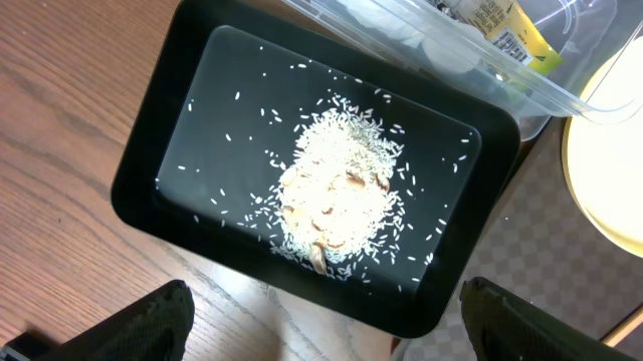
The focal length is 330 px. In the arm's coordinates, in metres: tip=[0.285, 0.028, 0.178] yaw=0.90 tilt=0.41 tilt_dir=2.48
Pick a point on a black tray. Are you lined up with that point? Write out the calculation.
Black tray: at (231, 44)
Spot straight below the gripper: (323, 210)
Gap right in the picture: about -0.079 m
Gap up in the picture: about 0.139 m
Picture right, in the arm's axes = (cos(yaw), sin(yaw)) = (cos(0.90), sin(0.90)) = (0.622, 0.783)
Picture up, in the arm's axes = (-sin(yaw), cos(yaw)) = (-0.783, 0.622)
Move = gap right * picture right + gap up * picture up = -0.079 * (0.622, 0.783) + 0.139 * (-0.783, 0.622) = (-0.158, 0.025) m
Goal = tip + move = (0.285, 0.028) + (-0.158, 0.025) = (0.127, 0.053) m
Length of the move = sqrt((-0.158)^2 + 0.025^2) = 0.160 m
Lined up (within 0.02 m)? 0.160 >= 0.02, so no
